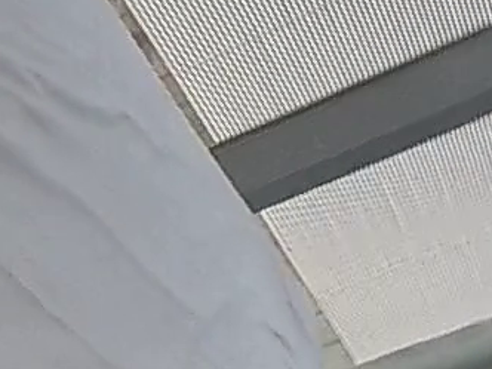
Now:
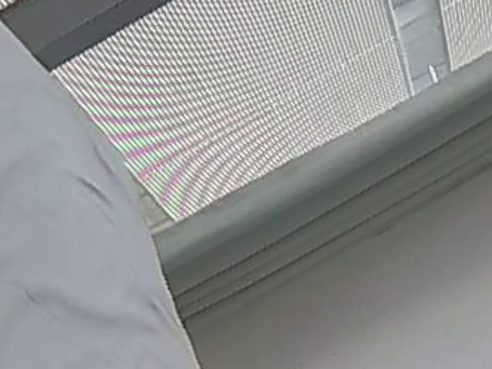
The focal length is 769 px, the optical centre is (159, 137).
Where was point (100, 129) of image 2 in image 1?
[298, 277]
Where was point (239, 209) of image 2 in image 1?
[415, 364]
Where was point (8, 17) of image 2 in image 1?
[223, 154]
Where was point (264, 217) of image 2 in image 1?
out of view
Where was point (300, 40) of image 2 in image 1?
out of view
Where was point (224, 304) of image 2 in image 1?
out of view
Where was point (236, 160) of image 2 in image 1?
[422, 318]
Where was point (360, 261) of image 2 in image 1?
out of view
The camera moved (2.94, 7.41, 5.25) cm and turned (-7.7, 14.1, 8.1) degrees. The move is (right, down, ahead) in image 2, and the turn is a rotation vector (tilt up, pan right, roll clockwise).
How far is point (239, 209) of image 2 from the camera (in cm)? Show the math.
Same point in image 1: (415, 364)
Lens distortion: too large to triangulate
Estimated depth ≈ 197.5 cm
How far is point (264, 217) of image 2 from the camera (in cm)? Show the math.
Same point in image 1: out of view, so can't triangulate
Estimated depth ≈ 198.5 cm
